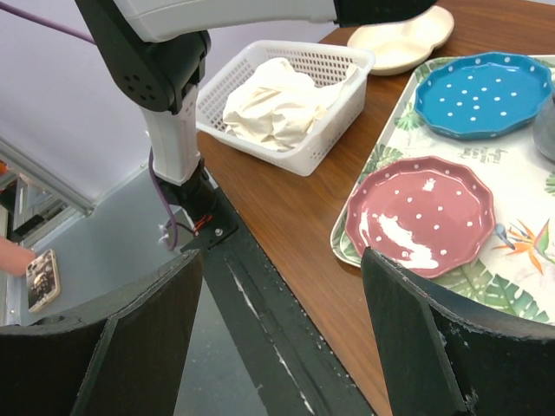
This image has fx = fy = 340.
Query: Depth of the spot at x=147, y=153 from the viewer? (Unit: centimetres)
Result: The spot at x=147, y=153 sits about 86 centimetres away.
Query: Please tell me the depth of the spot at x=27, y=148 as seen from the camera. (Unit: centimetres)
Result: Its depth is about 71 centimetres.
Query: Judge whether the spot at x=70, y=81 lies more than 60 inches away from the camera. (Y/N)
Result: N
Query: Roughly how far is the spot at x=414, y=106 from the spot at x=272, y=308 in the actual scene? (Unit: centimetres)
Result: 43 centimetres
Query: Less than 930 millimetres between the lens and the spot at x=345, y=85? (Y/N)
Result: Y
